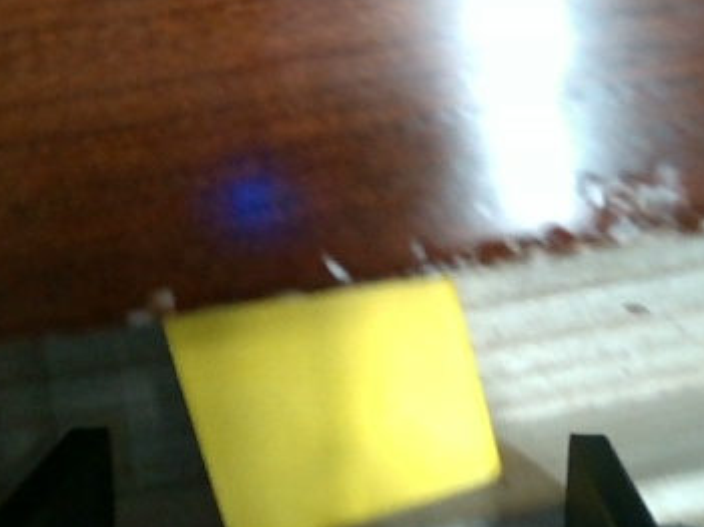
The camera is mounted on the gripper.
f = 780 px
[request] Lining up with the yellow block at (337, 403) — what's the left/right and up/down move for the gripper, in inches?
[reply] Left 0.0in / up 0.7in
